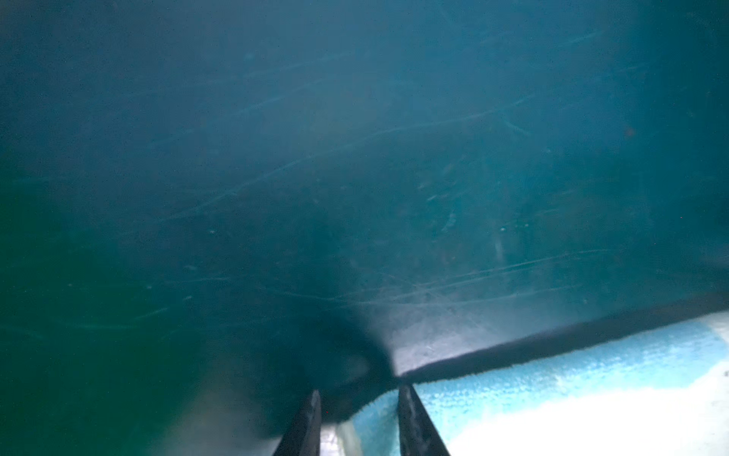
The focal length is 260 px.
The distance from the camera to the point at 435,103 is 96 millimetres.
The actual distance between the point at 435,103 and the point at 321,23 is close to 48 millimetres.
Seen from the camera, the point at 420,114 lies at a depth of 95 millimetres.
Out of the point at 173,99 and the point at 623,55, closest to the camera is the point at 173,99.
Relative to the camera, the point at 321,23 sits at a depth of 89 millimetres.
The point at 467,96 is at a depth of 97 millimetres.
